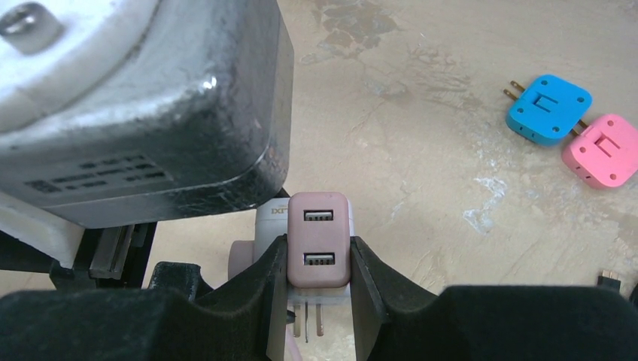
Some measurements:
Give me the range from the camera to pixel (373, 15). I need it in inches. A rough figure will do. Answer: Around 14 in.
Depth ordering question: pixel (539, 125) in front of pixel (110, 246) relative to the camera? (yes/no) Answer: No.
Report the depth value at pixel (502, 127). I need it in inches. A rough figure will do. Answer: Around 13 in.
Find the distance between pixel (307, 74) and the camera. I need it in inches. A rough figure will do. Answer: Around 14 in.
What's the length of the vector from pixel (544, 73) to pixel (373, 15)? I need it in inches. A rough figure will do. Answer: Around 8 in.
Please compute the straight-line distance between pixel (307, 74) and pixel (539, 125). I need it in inches. A rough figure will do. Answer: Around 9 in.
I'm checking: pixel (544, 73) further than 5.7 in from the camera? (yes/no) Answer: Yes.
